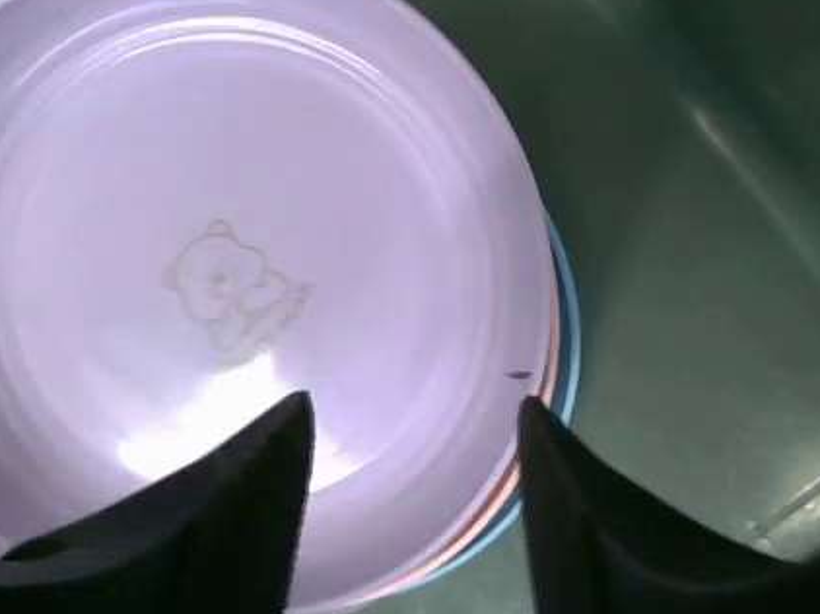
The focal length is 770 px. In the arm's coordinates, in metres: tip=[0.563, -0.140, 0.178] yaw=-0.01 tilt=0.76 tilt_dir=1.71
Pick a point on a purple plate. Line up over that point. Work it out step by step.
Purple plate: at (195, 181)
Spot straight below the gripper: (464, 343)
Error right in the image ~ -0.088 m
Error up in the image ~ 0.050 m
Image right, in the arm's axes = (cos(yaw), sin(yaw)) = (cos(-0.01), sin(-0.01)) = (1.000, -0.010)
Image up, in the arm's axes = (-sin(yaw), cos(yaw)) = (0.010, 1.000)
Move = error right * image right + error up * image up = -0.088 * (1.000, -0.010) + 0.050 * (0.010, 1.000) = (-0.087, 0.051) m
Goal = tip + move = (0.563, -0.140) + (-0.087, 0.051) = (0.476, -0.089) m
Distance to move = sqrt((-0.087)**2 + 0.051**2) = 0.101 m
Lined up already (within 0.02 m)? 0.101 >= 0.02, so no
